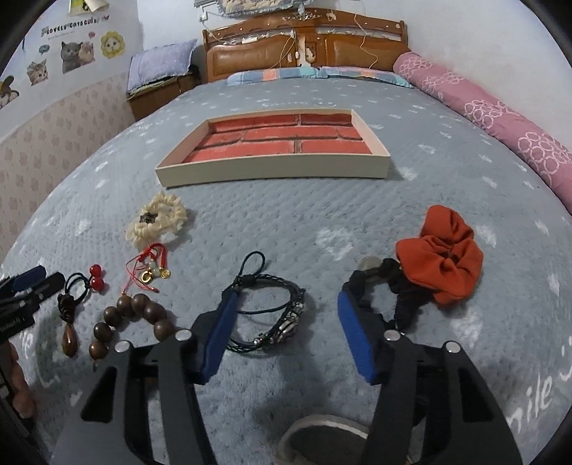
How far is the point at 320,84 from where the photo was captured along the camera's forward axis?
3.052 feet

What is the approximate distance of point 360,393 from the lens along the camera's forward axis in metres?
0.107

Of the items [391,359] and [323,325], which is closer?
[391,359]

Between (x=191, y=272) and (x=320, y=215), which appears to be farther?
(x=320, y=215)

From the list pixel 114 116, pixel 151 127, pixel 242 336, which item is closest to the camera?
pixel 242 336

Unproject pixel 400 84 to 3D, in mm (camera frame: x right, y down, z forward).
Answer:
(757, -998, 1068)

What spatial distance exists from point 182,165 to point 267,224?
155mm

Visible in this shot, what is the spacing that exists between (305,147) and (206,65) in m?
1.881

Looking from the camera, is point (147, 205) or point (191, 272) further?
point (147, 205)

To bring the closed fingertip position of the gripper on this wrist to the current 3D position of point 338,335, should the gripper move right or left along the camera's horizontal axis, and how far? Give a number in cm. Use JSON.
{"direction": "right", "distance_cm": 3.5}

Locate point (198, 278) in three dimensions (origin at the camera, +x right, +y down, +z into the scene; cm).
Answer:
(-7.8, 3.9, 18.2)

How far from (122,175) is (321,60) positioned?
1.736 meters

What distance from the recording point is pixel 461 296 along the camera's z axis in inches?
4.31

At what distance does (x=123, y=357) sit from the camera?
53 millimetres

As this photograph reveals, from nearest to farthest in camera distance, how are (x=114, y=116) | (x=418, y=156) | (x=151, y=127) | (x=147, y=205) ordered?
(x=147, y=205), (x=418, y=156), (x=151, y=127), (x=114, y=116)

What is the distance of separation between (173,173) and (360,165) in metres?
0.255

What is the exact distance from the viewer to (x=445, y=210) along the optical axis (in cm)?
15.7

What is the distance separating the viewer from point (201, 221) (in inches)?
9.22

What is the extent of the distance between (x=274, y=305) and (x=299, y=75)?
1471 millimetres

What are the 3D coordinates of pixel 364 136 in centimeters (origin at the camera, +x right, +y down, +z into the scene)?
(13.9, -17.5, 34.7)

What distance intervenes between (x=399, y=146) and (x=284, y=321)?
14.68 inches

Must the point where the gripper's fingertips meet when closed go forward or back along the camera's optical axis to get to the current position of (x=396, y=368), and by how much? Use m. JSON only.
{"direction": "back", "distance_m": 0.074}

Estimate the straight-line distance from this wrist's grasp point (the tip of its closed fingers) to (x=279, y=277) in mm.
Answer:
41

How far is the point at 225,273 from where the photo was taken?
18.5 centimetres

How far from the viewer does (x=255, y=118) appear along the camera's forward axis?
0.435m

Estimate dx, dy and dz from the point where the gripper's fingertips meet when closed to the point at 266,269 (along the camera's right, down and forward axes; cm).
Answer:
(-1.8, -0.7, 5.7)

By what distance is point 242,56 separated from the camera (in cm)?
135.1
